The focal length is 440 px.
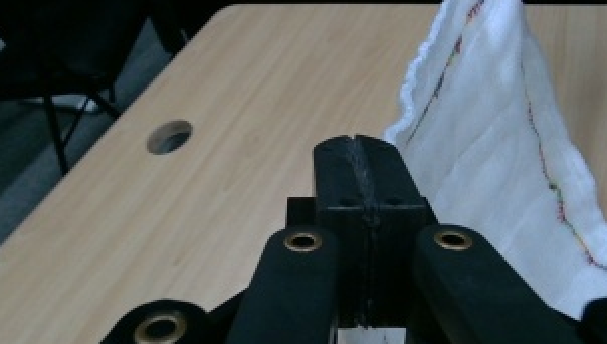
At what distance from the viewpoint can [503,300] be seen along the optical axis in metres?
0.060

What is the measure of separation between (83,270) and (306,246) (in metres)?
0.339

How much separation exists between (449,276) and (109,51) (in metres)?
1.282

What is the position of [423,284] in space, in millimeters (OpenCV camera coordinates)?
(21, 19, 74)

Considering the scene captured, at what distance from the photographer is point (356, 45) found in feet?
1.567

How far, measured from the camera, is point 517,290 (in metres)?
0.062

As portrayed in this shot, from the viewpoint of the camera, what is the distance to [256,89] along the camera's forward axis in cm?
46.7

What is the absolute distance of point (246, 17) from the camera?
0.585 metres

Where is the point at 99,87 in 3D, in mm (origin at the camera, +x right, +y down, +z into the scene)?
(-525, -217, 1151)

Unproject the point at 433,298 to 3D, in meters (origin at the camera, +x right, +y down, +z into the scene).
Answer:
(0.021, 0.021, 0.070)

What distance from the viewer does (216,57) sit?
0.533 meters

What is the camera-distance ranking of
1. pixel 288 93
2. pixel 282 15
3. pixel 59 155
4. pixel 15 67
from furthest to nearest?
pixel 59 155
pixel 15 67
pixel 282 15
pixel 288 93

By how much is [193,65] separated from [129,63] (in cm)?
159.1

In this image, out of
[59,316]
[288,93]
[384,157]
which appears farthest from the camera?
[288,93]

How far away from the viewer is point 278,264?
0.071m

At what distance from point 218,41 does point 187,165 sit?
217 millimetres

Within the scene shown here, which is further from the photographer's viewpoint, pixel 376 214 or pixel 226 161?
pixel 226 161

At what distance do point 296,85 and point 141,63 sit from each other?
165.3 cm

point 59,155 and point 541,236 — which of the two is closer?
point 541,236

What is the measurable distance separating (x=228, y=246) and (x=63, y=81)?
100.5 cm

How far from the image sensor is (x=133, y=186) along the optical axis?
16.23 inches

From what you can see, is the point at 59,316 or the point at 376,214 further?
the point at 59,316

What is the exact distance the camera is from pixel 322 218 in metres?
0.086
